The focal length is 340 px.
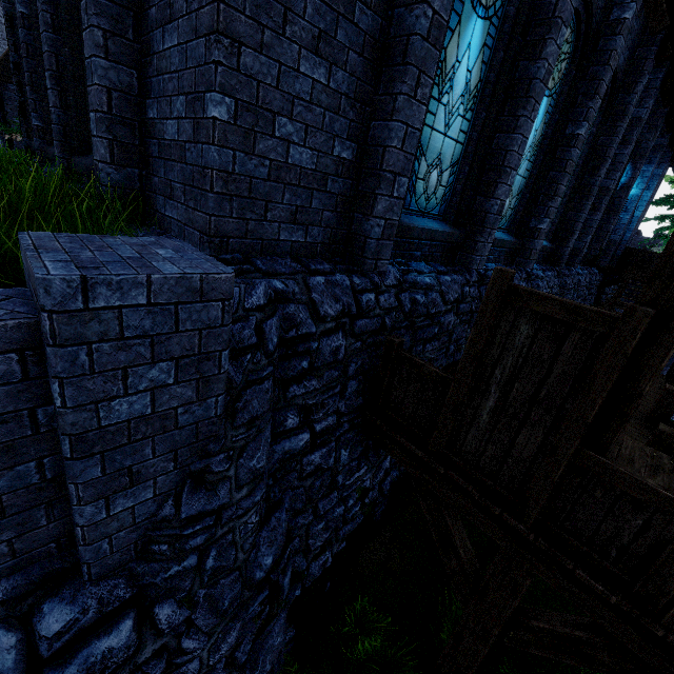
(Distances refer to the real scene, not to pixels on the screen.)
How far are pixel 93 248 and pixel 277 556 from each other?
3.26m

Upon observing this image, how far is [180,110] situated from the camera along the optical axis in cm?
314

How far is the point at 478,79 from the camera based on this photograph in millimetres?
4910

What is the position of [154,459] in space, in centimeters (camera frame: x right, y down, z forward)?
(-128, 86, 235)

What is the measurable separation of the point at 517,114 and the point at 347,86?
11.4 ft

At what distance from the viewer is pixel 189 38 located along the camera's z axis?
9.30 feet

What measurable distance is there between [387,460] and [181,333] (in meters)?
4.29

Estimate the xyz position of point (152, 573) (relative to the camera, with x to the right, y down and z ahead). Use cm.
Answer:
(-143, 183, 261)

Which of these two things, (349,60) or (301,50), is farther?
(349,60)

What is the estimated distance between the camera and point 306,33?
2963 millimetres

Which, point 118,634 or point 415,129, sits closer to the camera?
point 118,634

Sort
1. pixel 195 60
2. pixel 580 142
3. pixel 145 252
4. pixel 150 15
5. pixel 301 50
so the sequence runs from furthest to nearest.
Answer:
pixel 580 142
pixel 150 15
pixel 301 50
pixel 195 60
pixel 145 252

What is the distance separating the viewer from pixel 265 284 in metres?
3.16

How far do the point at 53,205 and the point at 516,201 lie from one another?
26.6ft

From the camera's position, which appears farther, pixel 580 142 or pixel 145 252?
pixel 580 142

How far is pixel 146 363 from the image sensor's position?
6.70 ft

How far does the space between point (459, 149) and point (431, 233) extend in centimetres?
140

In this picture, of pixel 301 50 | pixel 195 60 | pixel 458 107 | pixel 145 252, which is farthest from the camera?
pixel 458 107

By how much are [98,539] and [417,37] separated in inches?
197

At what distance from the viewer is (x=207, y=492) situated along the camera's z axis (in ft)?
8.89

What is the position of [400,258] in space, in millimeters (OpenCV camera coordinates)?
(993, -1223, 5254)

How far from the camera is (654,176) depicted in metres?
16.3

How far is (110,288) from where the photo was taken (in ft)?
5.74
